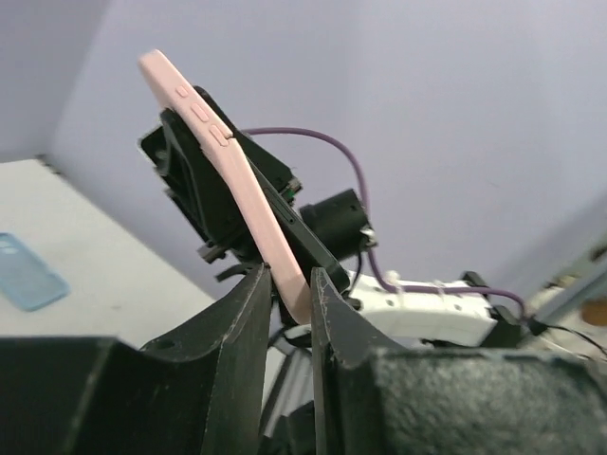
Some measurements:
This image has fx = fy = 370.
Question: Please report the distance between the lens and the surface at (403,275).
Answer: Approximately 81 centimetres.

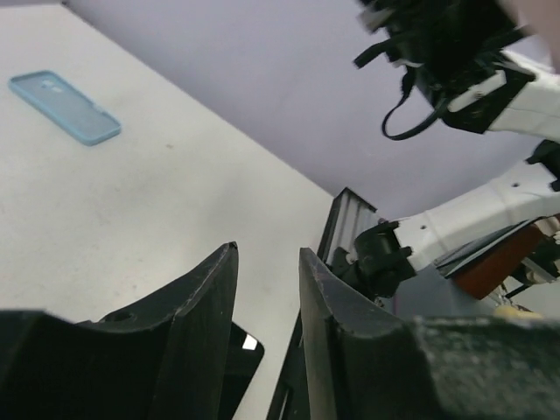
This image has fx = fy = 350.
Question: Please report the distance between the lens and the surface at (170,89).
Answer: Approximately 70 centimetres.

